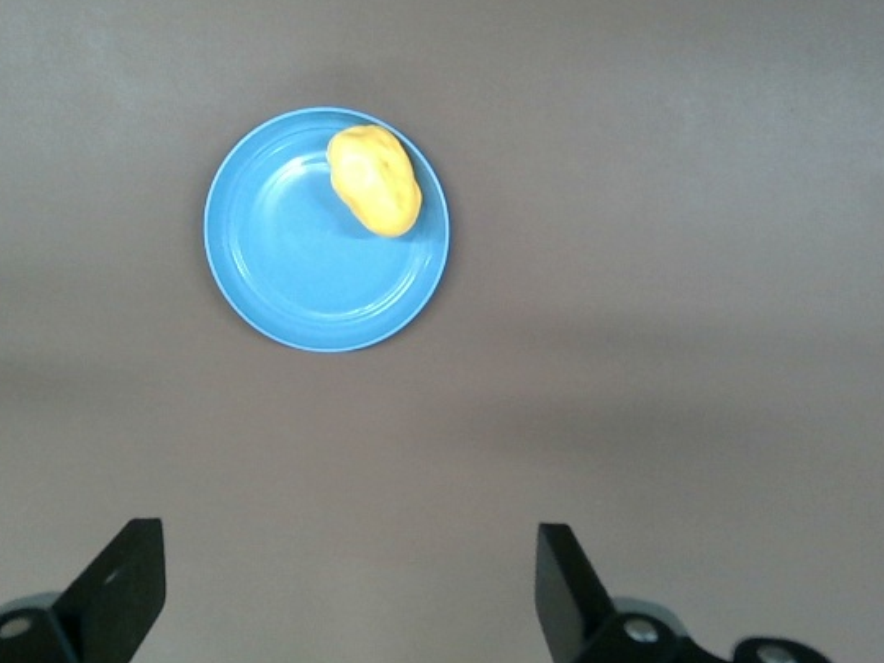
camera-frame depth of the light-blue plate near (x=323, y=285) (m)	0.540
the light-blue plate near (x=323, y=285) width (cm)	19.9
